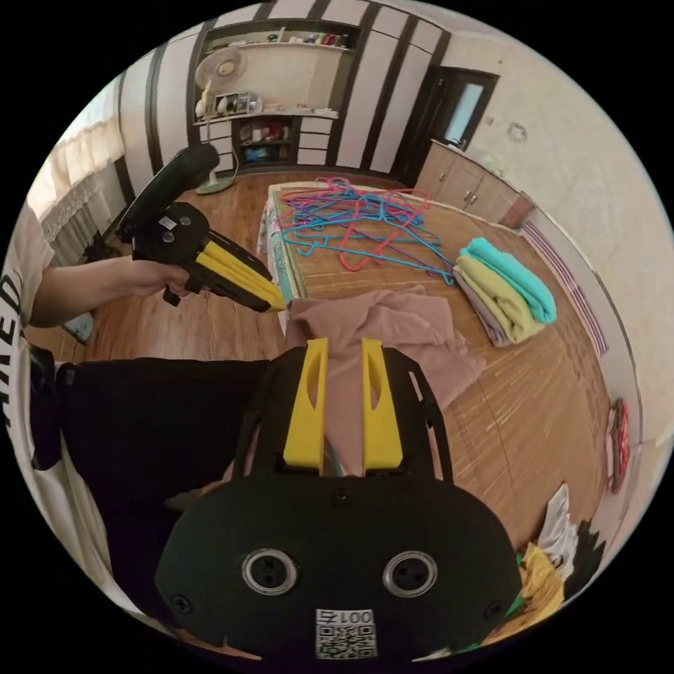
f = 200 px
Question: the spot at pixel [232, 387] or the spot at pixel [479, 345] nearer to camera
Answer: The spot at pixel [232, 387].

Question: How far from the camera would you say the spot at pixel [179, 425] is? No need to be exact.
Answer: 152 mm.

Question: Is the spot at pixel [301, 364] further back in the scene than the spot at pixel [271, 224]? Write 1 for yes and 0 for no.
Answer: 0

